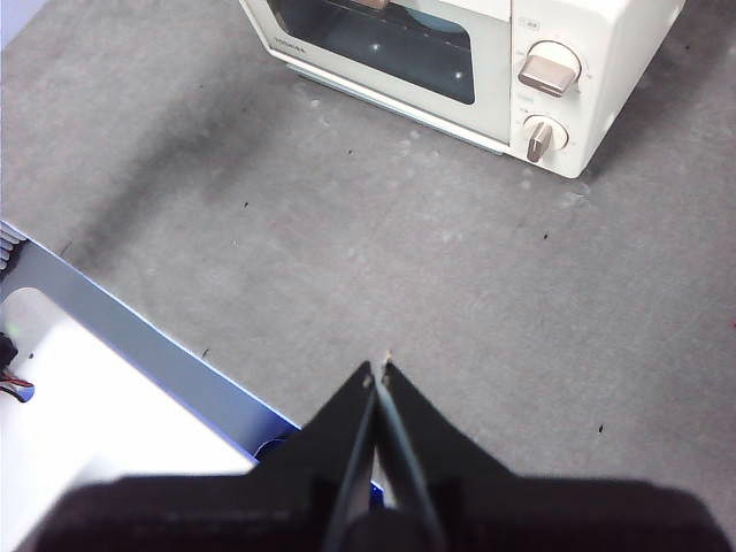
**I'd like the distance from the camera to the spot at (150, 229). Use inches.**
22.1

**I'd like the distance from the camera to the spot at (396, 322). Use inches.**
18.2

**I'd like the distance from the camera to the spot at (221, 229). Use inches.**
21.3

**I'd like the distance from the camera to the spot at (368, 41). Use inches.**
18.0

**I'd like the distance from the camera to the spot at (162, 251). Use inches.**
21.5

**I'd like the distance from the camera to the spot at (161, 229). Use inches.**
21.9

